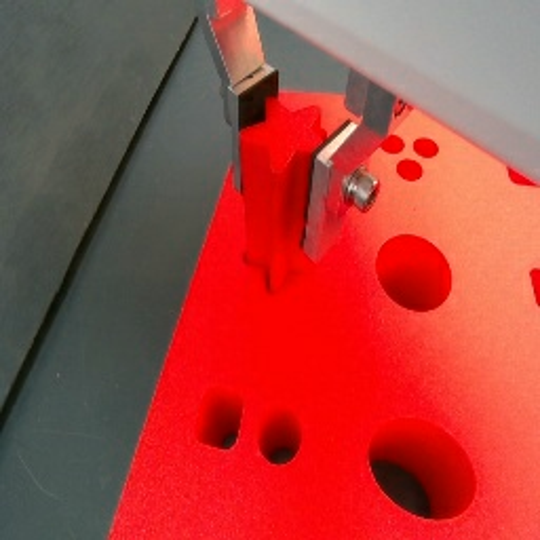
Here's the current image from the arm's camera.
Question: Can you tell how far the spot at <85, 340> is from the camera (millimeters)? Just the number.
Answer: 224

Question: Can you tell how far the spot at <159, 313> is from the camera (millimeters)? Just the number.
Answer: 229

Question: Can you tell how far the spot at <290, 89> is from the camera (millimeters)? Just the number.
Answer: 340

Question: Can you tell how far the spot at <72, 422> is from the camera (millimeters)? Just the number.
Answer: 198

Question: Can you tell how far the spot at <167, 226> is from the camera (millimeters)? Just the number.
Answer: 266

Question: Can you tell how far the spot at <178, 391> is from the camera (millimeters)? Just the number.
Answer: 147

